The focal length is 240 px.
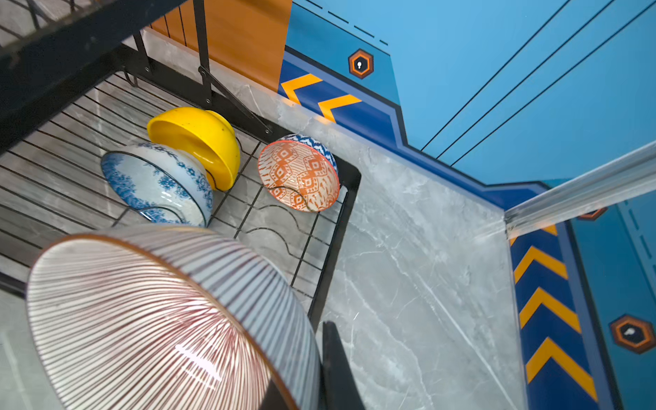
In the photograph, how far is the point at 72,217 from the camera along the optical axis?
27.0 cm

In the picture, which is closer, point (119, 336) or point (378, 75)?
point (119, 336)

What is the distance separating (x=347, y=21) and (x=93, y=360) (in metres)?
0.44

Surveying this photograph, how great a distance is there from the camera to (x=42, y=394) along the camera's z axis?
0.695 feet

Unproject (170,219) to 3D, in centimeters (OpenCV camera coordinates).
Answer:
(-20.1, 1.7, 29.1)

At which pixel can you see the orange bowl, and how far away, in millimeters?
(299, 173), 367 millimeters

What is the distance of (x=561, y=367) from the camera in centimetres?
40.2

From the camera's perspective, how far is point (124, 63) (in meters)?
0.34

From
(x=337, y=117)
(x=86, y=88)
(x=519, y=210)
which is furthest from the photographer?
(x=519, y=210)

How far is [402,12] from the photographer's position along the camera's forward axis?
0.33 meters

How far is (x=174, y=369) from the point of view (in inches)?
4.46

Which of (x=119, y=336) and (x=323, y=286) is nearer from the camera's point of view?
(x=119, y=336)

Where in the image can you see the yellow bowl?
(199, 141)

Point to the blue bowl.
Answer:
(158, 181)

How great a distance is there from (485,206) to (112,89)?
71.4cm

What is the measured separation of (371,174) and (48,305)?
1.390 feet

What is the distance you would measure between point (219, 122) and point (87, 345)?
0.760ft

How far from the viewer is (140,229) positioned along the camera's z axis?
0.227 feet

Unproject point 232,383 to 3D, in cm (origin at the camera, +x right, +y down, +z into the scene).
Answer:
(-4.8, 8.4, 11.9)

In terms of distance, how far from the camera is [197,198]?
233 millimetres
